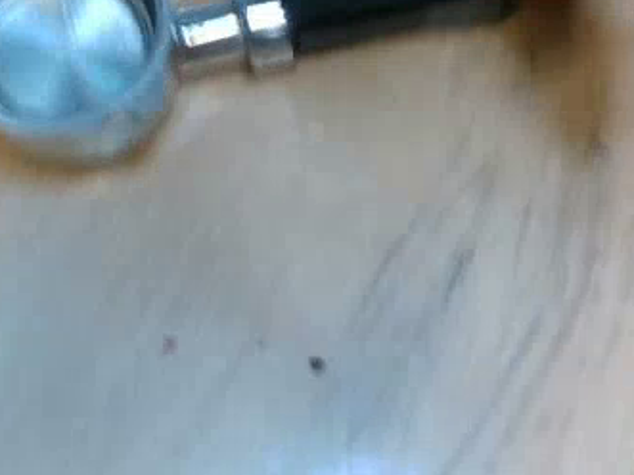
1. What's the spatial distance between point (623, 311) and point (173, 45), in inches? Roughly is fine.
around 6 inches
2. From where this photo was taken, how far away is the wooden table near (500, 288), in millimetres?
around 314 millimetres
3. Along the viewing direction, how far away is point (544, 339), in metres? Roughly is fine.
around 0.31 metres
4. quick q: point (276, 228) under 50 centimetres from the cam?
yes
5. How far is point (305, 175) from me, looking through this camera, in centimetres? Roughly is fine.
around 32 centimetres
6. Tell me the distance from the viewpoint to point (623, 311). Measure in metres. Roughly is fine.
around 0.31 metres
